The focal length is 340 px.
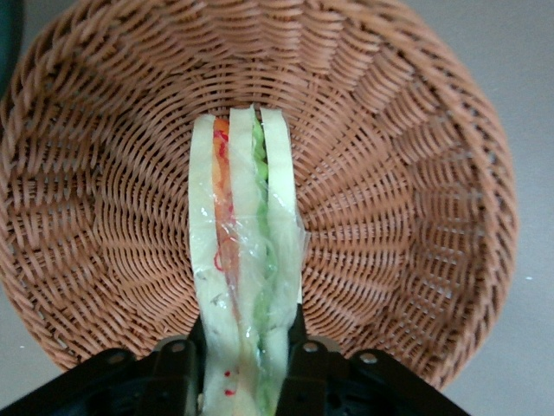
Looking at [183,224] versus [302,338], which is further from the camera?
[183,224]

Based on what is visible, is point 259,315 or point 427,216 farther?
point 427,216

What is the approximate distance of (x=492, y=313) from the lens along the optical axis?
0.596 feet

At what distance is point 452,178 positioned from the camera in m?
0.18

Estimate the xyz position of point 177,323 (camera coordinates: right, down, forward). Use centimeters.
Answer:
(-7.6, 8.4, 25.2)

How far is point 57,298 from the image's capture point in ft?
0.72

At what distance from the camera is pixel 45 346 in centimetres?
21.5

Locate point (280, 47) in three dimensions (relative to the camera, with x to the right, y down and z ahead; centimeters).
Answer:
(0.0, -8.8, 17.8)

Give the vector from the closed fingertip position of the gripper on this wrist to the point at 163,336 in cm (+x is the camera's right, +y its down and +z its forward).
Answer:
(-7.7, 4.3, 9.3)

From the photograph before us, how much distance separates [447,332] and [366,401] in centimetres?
11.8

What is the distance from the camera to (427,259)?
0.692 feet

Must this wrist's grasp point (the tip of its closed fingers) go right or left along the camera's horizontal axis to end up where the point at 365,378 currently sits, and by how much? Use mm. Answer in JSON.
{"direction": "right", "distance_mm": 38}

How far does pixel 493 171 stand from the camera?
0.16 metres

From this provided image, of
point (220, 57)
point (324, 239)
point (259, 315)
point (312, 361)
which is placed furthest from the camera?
point (324, 239)

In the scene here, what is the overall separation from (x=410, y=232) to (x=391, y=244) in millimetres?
15

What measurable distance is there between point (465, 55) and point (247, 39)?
127 millimetres

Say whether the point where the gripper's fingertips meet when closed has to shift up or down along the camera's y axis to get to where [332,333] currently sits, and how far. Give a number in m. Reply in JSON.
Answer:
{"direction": "down", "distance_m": 0.036}

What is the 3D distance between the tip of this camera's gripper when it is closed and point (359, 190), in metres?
0.10

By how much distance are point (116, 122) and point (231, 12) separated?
102 mm

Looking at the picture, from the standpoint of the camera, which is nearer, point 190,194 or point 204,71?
point 190,194

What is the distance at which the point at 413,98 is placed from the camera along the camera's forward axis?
0.546ft

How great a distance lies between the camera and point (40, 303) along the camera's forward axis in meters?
0.21

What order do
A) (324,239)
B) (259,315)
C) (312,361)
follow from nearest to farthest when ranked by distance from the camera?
1. (312,361)
2. (259,315)
3. (324,239)

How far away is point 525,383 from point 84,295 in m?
0.34

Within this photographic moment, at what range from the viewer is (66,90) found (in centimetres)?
17.4

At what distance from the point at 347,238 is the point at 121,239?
15.5 centimetres

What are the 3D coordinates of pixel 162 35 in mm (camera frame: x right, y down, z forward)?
(-59, -89, 167)
